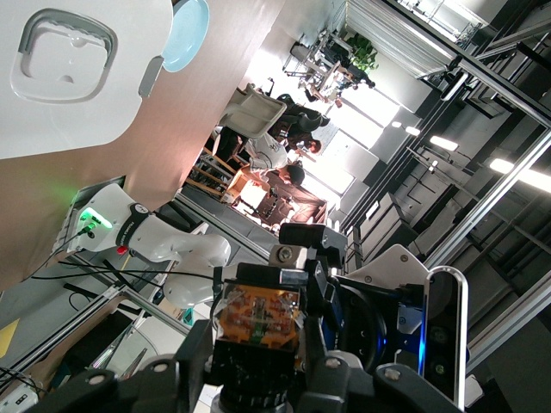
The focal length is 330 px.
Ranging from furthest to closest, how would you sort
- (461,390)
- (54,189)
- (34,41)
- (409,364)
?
1. (54,189)
2. (34,41)
3. (409,364)
4. (461,390)

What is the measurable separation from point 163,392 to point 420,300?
0.608 ft

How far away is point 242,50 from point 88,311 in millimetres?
1298

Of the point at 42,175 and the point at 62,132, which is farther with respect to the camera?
the point at 42,175

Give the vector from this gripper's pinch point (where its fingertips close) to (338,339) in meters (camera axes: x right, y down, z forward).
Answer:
(0.049, 0.021, 0.048)

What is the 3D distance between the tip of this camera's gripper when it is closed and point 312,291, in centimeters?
3.7

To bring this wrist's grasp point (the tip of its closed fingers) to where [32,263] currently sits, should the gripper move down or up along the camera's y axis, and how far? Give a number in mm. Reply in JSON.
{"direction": "down", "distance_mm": 68}

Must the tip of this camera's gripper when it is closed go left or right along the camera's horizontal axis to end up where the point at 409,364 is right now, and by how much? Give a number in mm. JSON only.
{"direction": "right", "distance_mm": 94}

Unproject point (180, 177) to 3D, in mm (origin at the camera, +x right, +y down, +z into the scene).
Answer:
(-423, -141, 1440)

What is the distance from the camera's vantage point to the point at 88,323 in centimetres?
150.8

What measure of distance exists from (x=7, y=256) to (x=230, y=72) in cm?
89.0

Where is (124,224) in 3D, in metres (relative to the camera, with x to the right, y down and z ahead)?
(-0.401, 0.039, 0.866)

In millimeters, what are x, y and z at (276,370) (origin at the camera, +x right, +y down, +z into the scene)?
(-1, 65, 136)

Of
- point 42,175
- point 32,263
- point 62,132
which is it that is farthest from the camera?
point 32,263

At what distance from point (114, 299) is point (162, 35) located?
62.16 inches

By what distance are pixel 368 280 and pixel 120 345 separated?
6.080 feet

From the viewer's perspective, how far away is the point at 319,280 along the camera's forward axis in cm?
17.7

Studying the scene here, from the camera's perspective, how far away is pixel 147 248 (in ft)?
2.858

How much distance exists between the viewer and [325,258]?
214mm

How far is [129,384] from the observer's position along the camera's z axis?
0.113 metres

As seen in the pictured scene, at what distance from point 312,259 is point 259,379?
0.216ft

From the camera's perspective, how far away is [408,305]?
0.746 feet

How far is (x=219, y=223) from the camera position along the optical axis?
1.536m

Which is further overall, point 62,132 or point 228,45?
point 228,45

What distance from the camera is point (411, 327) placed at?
22.3 cm

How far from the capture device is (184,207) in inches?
61.08

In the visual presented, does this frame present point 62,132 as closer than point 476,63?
Yes
